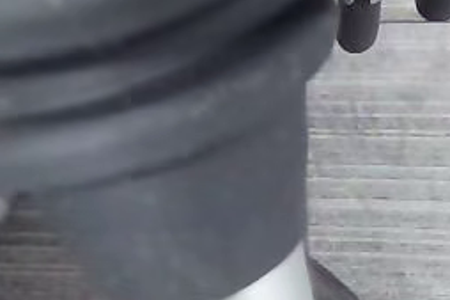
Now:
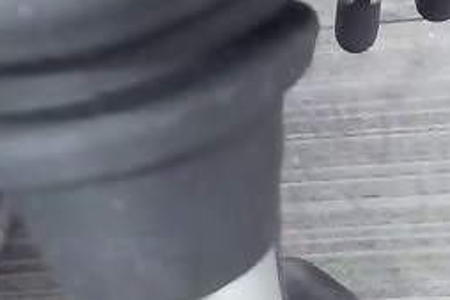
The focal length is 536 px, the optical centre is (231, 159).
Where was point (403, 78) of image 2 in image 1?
[424, 80]
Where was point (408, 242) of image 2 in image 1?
[416, 247]
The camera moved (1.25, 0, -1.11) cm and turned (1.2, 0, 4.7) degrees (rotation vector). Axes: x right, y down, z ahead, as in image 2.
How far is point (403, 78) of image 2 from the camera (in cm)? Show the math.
Same point in image 1: (424, 80)
Lens distortion: small
With the camera's turn undone = (424, 80) rotated by (-1.2, 0, -4.7) degrees = (417, 76)
Disparity in x = 417 - 403 = 14 px
Pixels from centre = 417 - 231 = 186 px
Depth = (focal length * move right - pixels from centre * move ahead) / disparity = (536 * 1.25 - 186 * (-1.11)) / 14 = (670 - (-206.46)) / 14 = 876.46 / 14 = 62.6 cm
